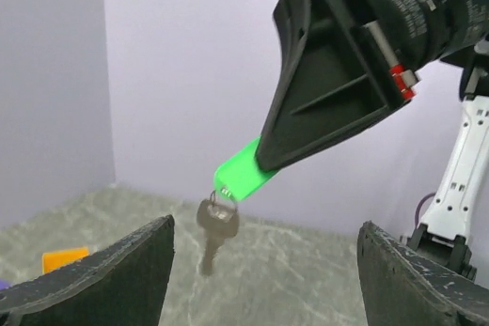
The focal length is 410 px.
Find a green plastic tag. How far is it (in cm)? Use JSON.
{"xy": [239, 178], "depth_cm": 21.8}
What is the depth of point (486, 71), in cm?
52.7
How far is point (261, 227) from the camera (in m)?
0.845
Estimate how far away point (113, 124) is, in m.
0.982
